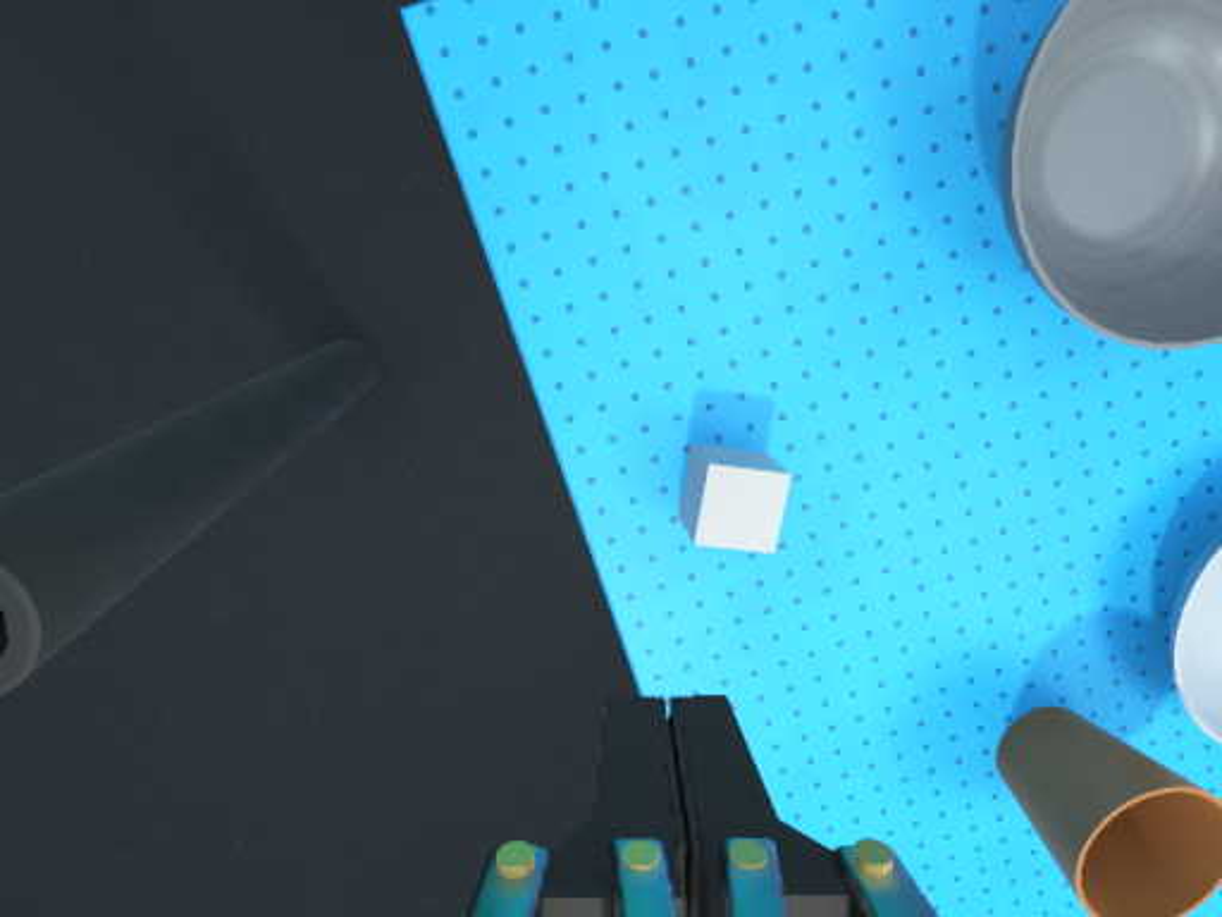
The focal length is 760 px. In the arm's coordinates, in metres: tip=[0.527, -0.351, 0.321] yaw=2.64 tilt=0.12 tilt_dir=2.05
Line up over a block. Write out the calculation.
Block: pixel (733, 497)
Where the gripper would land: (577, 415)
Offset right in the picture ~ 0.074 m
Offset up in the picture ~ -0.035 m
Picture right, in the arm's axes = (cos(yaw), sin(yaw)) = (cos(2.64), sin(2.64)) = (-0.877, 0.481)
Picture up, in the arm's axes = (-sin(yaw), cos(yaw)) = (-0.481, -0.877)
Move = offset right * picture right + offset up * picture up = 0.074 * (-0.877, 0.481) + (-0.035) * (-0.481, -0.877) = (-0.048, 0.066) m
New position = tip + move = (0.527, -0.351) + (-0.048, 0.066) = (0.479, -0.285) m
Distance to move = sqrt((-0.048)**2 + 0.066**2) = 0.082 m
Lined up before the move (within 0.02 m)? 0.082 >= 0.02, so no
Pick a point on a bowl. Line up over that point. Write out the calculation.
Bowl: pixel (1122, 168)
Where the gripper would land: (577, 415)
Offset right in the picture ~ 0.281 m
Offset up in the picture ~ 0.122 m
Picture right, in the arm's axes = (cos(yaw), sin(yaw)) = (cos(2.64), sin(2.64)) = (-0.877, 0.481)
Picture up, in the arm's axes = (-sin(yaw), cos(yaw)) = (-0.481, -0.877)
Move = offset right * picture right + offset up * picture up = 0.281 * (-0.877, 0.481) + 0.122 * (-0.481, -0.877) = (-0.305, 0.028) m
New position = tip + move = (0.527, -0.351) + (-0.305, 0.028) = (0.222, -0.323) m
Distance to move = sqrt((-0.305)**2 + 0.028**2) = 0.306 m
Lined up before the move (within 0.02 m)? 0.306 >= 0.02, so no
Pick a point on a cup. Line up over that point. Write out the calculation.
Cup: pixel (1091, 786)
Where the gripper would land: (577, 415)
Offset right in the picture ~ 0.266 m
Offset up in the picture ~ -0.193 m
Picture right, in the arm's axes = (cos(yaw), sin(yaw)) = (cos(2.64), sin(2.64)) = (-0.877, 0.481)
Picture up, in the arm's axes = (-sin(yaw), cos(yaw)) = (-0.481, -0.877)
Move = offset right * picture right + offset up * picture up = 0.266 * (-0.877, 0.481) + (-0.193) * (-0.481, -0.877) = (-0.140, 0.297) m
New position = tip + move = (0.527, -0.351) + (-0.140, 0.297) = (0.387, -0.054) m
Distance to move = sqrt((-0.140)**2 + 0.297**2) = 0.328 m
Lined up before the move (within 0.02 m)? 0.328 >= 0.02, so no
